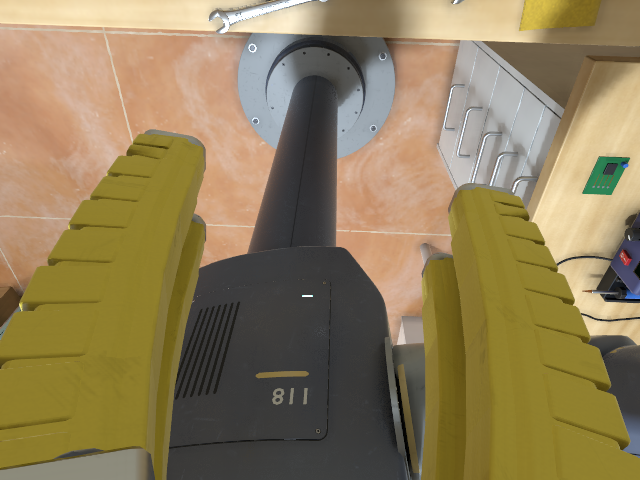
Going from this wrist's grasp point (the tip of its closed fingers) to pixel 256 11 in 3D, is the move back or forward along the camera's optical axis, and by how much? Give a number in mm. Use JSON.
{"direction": "forward", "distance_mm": 426}

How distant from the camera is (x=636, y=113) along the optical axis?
64.2 cm

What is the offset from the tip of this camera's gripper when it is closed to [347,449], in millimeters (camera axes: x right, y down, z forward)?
(21, 177, 195)

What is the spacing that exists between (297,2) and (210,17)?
0.401ft

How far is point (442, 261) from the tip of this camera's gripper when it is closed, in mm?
46

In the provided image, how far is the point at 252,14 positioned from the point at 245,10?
0.01m

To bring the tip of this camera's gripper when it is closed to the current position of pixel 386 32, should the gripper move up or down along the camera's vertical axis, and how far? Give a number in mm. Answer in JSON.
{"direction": "up", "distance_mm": 283}

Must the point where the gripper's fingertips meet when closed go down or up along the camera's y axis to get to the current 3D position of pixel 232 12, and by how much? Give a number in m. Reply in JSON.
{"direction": "up", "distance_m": 0.304}

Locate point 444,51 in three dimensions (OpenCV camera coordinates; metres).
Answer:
(0.413, -0.626, 1.397)

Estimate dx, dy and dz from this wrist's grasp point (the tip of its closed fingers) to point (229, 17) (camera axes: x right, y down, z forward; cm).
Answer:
(-12.6, -30.0, 43.2)

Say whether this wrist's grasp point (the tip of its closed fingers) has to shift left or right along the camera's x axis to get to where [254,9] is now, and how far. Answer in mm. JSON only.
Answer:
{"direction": "left", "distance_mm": 90}

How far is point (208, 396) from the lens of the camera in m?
0.39

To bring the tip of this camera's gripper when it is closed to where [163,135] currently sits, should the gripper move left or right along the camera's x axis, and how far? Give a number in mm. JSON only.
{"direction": "left", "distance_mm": 49}

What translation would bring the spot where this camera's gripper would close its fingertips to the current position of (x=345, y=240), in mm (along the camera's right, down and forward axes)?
(113, 9, 1735)

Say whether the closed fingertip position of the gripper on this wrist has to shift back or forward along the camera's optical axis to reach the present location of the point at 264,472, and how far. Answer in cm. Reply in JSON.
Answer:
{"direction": "forward", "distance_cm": 18.1}

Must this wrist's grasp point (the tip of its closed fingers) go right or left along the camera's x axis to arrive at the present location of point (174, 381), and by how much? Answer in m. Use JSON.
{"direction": "left", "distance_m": 0.039}

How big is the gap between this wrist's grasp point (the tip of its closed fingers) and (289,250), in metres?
0.41

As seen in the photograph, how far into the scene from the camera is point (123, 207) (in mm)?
97

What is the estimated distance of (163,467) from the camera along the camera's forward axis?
0.09 m
